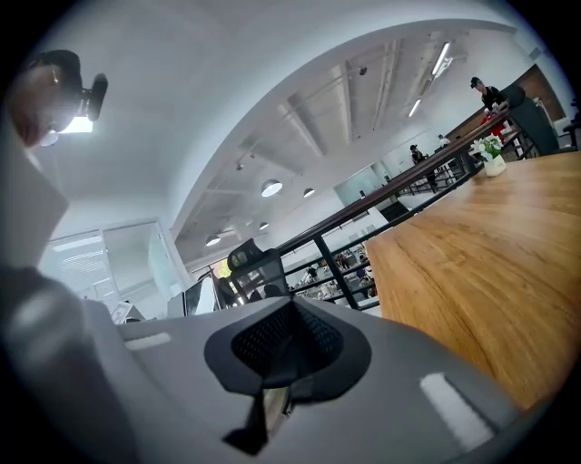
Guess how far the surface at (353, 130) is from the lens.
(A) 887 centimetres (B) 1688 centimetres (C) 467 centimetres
(C) 467 centimetres
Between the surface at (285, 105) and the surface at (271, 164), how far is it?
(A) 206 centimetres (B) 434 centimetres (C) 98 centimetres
(A) 206 centimetres
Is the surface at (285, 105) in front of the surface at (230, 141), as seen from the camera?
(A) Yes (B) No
(B) No
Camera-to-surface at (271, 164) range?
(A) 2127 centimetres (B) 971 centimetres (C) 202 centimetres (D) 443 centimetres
(D) 443 centimetres
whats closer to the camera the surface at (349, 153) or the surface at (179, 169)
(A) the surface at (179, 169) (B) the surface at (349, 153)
(A) the surface at (179, 169)
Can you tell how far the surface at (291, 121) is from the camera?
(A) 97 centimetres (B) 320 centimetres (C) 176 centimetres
(B) 320 centimetres
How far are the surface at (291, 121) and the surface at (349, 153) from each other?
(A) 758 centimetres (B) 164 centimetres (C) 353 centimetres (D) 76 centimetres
(C) 353 centimetres
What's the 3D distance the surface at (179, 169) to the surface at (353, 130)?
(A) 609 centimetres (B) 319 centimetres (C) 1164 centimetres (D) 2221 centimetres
(A) 609 centimetres
